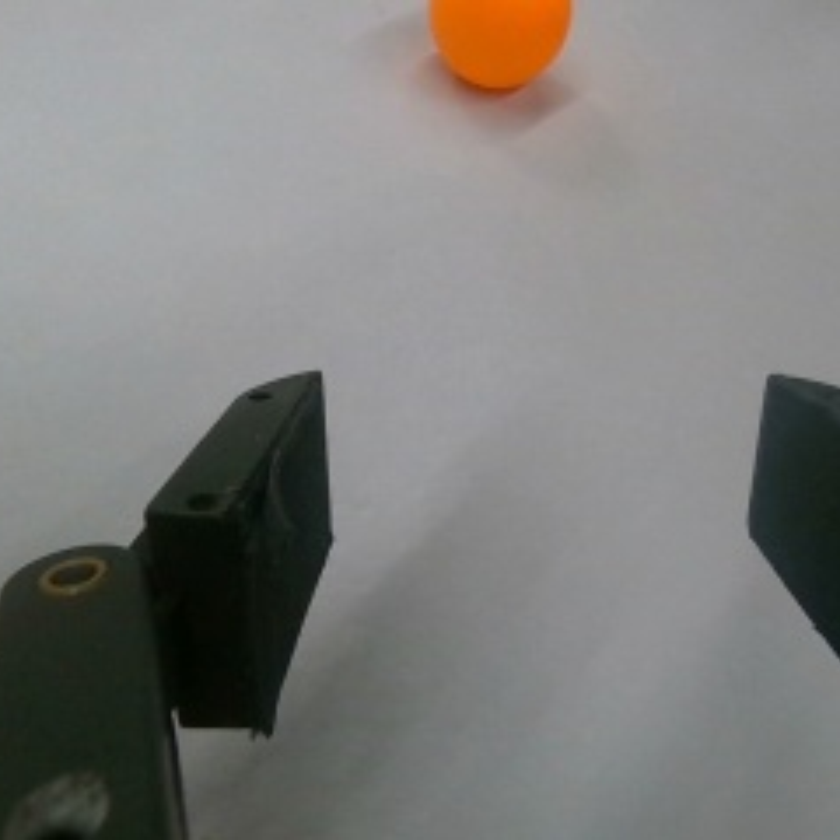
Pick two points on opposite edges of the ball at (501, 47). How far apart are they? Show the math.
Real size ≈ 3.5 cm
Edge pixels: (435, 47), (561, 47)
Size in pixels = 561 − 435 = 126 px
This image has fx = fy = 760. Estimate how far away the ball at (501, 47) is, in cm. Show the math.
Depth = focal length × real size / size in pixels = 760 × 3.5 / 126 = 21.1 cm
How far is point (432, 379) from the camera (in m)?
0.170
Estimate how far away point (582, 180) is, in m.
0.214
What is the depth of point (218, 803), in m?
0.121
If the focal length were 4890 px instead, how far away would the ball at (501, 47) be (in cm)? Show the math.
Depth = focal length × real size / size in pixels = 4890 × 3.5 / 126 = 135.8 cm
